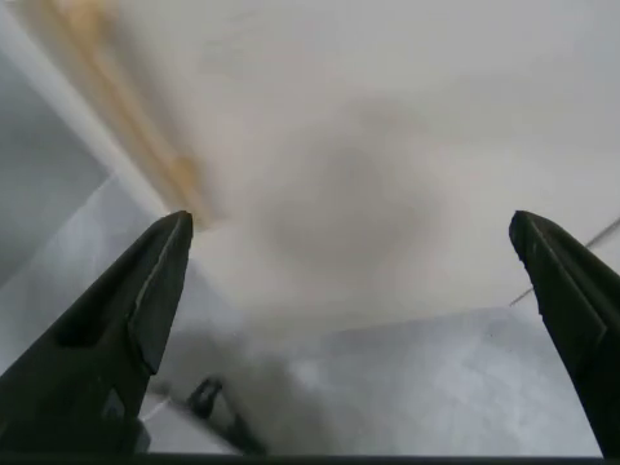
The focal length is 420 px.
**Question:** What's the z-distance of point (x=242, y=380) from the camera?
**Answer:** Depth: 78.1 centimetres.

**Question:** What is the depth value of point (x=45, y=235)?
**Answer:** 93.5 centimetres.

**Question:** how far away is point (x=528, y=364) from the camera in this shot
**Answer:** About 75.6 centimetres.

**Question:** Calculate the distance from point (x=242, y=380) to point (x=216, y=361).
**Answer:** It comes to 6.3 centimetres.

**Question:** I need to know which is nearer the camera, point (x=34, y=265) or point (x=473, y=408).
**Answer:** It's point (x=473, y=408).

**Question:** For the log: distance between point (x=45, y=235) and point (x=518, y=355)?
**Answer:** Close to 99.0 centimetres.

